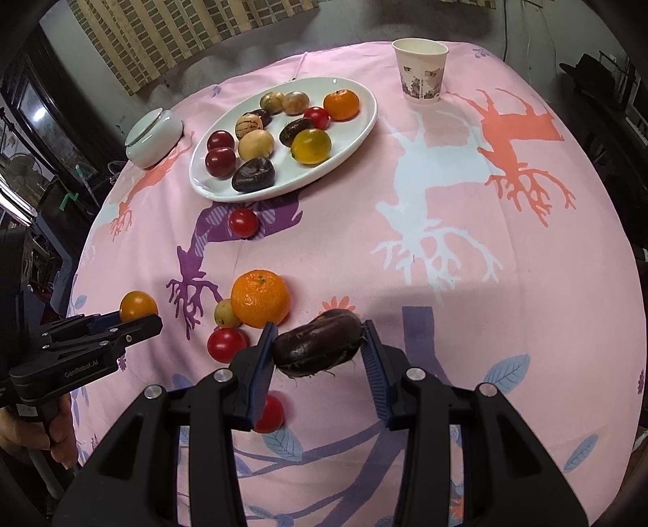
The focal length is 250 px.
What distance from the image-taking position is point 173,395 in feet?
0.21

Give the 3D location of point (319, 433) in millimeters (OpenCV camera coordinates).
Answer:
(-1, 127, 156)

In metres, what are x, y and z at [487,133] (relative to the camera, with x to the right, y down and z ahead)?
(0.190, -0.150, 0.209)

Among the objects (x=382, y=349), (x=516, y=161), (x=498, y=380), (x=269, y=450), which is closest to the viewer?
(x=382, y=349)

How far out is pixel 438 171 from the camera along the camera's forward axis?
0.21m

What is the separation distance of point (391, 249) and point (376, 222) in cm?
3.0

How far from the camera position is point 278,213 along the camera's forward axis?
9.70 inches

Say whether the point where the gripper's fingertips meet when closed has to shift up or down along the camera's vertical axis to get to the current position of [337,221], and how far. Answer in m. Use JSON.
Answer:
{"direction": "up", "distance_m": 0.077}

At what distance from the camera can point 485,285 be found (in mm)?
163

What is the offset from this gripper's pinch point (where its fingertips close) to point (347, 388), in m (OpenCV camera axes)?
(0.018, 0.054, 0.037)

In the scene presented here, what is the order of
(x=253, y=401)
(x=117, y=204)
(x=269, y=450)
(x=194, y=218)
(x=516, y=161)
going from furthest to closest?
(x=117, y=204)
(x=194, y=218)
(x=516, y=161)
(x=269, y=450)
(x=253, y=401)

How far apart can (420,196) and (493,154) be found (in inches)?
4.16

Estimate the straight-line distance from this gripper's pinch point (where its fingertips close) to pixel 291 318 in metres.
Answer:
0.08

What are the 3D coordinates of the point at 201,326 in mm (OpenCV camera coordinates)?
(-118, 61, 221)

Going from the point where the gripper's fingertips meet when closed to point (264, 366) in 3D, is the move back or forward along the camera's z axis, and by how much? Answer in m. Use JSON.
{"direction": "back", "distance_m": 0.043}

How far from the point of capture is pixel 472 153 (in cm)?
20.7

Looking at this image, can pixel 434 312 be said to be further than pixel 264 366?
Yes

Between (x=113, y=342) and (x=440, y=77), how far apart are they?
42.6cm

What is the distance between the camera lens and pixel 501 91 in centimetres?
22.6

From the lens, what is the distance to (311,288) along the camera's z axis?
207 mm

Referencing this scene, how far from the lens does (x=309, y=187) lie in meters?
0.25

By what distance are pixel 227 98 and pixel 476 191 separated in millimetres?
493

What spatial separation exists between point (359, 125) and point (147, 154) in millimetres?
409

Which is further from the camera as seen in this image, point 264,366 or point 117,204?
point 117,204

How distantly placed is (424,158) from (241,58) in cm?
100.0

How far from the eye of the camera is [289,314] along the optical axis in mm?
202

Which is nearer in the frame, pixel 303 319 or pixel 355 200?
pixel 303 319
